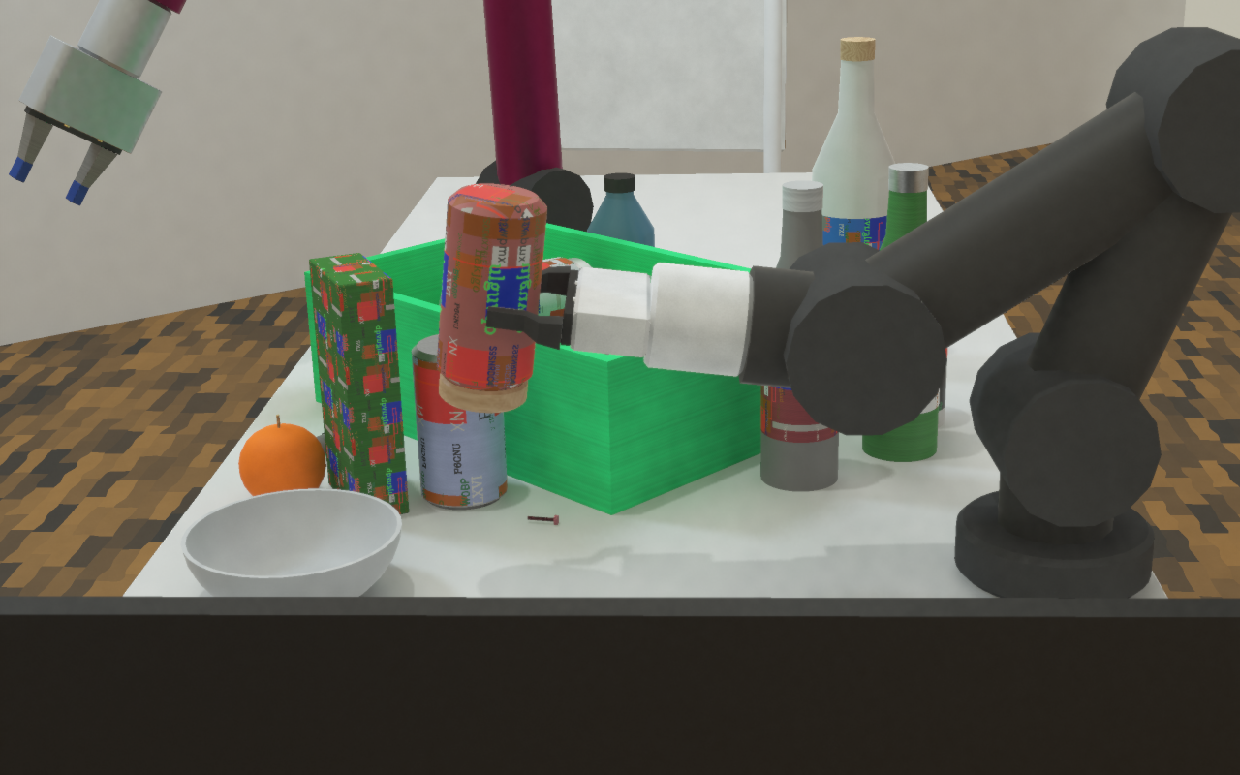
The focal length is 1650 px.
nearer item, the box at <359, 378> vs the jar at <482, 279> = jar
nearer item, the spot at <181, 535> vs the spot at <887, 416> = spot at <887, 416>
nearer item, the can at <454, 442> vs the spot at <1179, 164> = spot at <1179, 164>
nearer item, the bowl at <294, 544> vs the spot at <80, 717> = spot at <80, 717>
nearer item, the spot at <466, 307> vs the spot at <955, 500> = spot at <466, 307>
